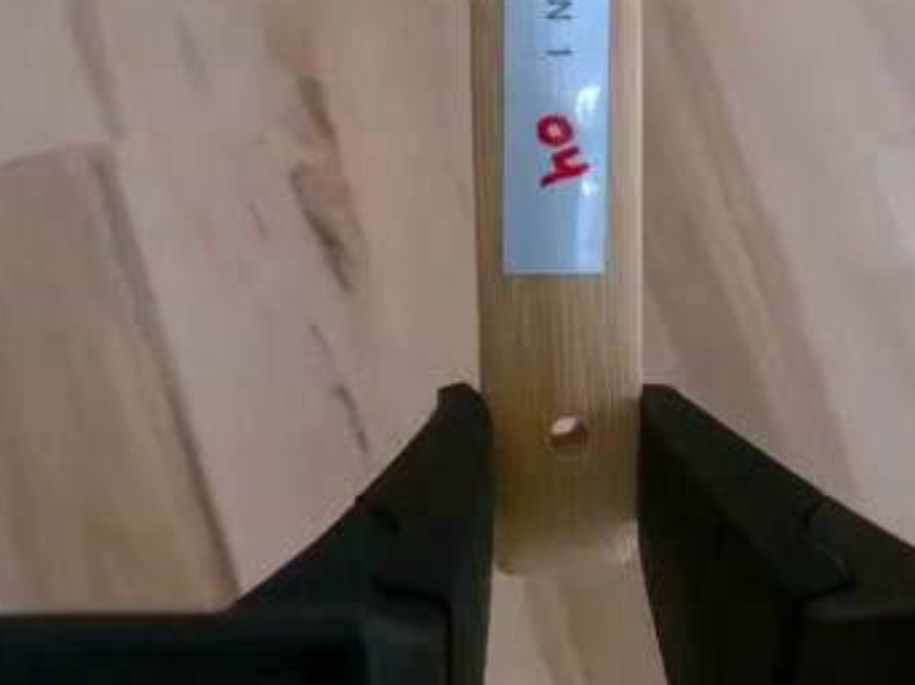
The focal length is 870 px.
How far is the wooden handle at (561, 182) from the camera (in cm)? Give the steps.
Physical size ≈ 1.9 cm
Edge pixels: (476, 182), (638, 182)
Size in pixels = 638 − 476 = 162 px
Depth = focal length × physical size ÷ size in pixels = 870 × 1.9 ÷ 162 = 10.2 cm
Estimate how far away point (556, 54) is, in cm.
9.8
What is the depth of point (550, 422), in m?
0.100
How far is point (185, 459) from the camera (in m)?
0.178
